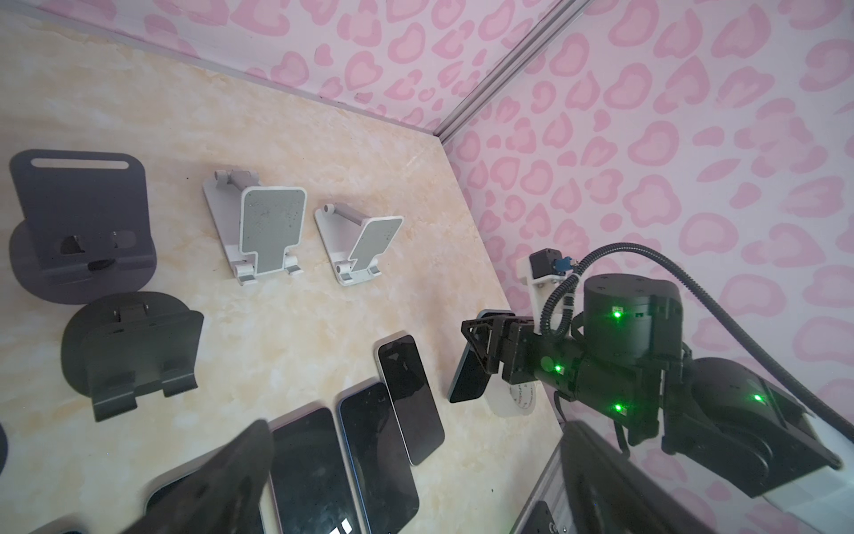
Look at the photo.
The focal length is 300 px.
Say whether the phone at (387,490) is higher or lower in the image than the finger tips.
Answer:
Lower
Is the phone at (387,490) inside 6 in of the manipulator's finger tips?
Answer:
No
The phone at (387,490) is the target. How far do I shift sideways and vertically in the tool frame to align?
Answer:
Left: 1.3 in / down: 11.0 in
